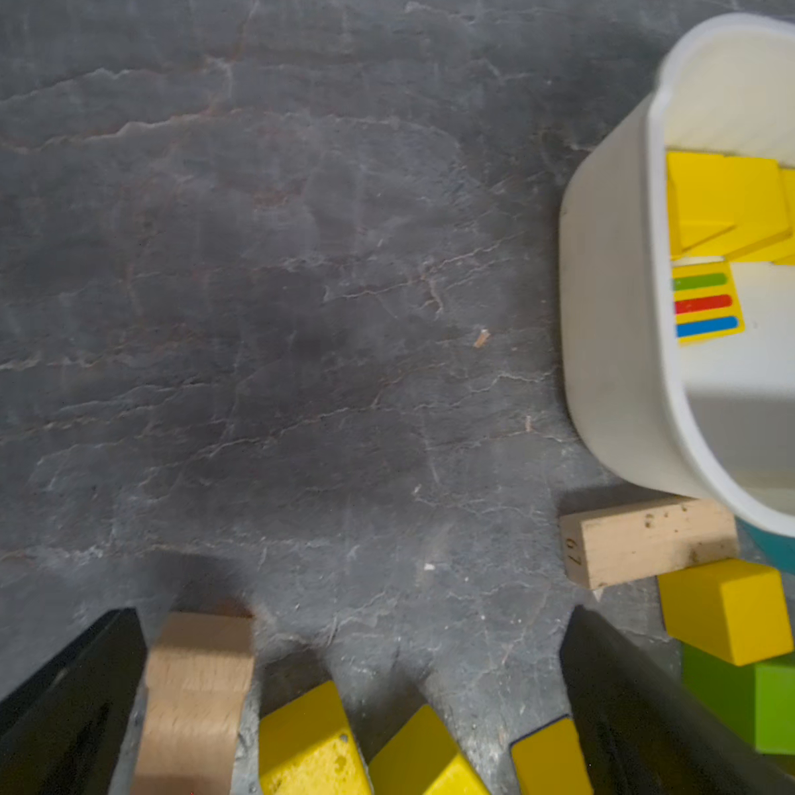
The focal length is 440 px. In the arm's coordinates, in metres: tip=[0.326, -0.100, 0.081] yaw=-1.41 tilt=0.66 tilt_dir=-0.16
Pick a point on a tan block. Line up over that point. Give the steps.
Tan block: at (199, 688)
Spot straight below the gripper: (303, 563)
Offset right in the image ≈ -0.033 m
Offset up in the image ≈ -0.025 m
Image right, in the arm's axes = (cos(yaw), sin(yaw)) = (cos(-1.41), sin(-1.41)) = (0.160, -0.987)
Image up, in the arm's axes = (-sin(yaw), cos(yaw)) = (0.987, 0.160)
Move = offset right × image right + offset up × image up = -0.033 × (0.160, -0.987) + (-0.025) × (0.987, 0.160) = (-0.030, 0.029) m
New position = tip + move = (0.326, -0.100) + (-0.030, 0.029) = (0.296, -0.071) m
Length of the move = √((-0.030)² + 0.029²) = 0.042 m
Already lined up (within 0.02 m)? 0.042 ≥ 0.02, so no
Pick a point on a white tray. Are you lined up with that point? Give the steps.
White tray: at (613, 343)
Spot straight below the gripper: (303, 563)
Offset right in the image ≈ 0.102 m
Offset up in the image ≈ 0.072 m
Image right, in the arm's axes = (cos(yaw), sin(yaw)) = (cos(-1.41), sin(-1.41)) = (0.160, -0.987)
Image up, in the arm's axes = (-sin(yaw), cos(yaw)) = (0.987, 0.160)
Move = offset right × image right + offset up × image up = 0.102 × (0.160, -0.987) + 0.072 × (0.987, 0.160) = (0.087, -0.089) m
New position = tip + move = (0.326, -0.100) + (0.087, -0.089) = (0.413, -0.189) m
Length of the move = √(0.087² + (-0.089)²) = 0.124 m
Lined up (within 0.02 m)? 0.124 ≥ 0.02, so no
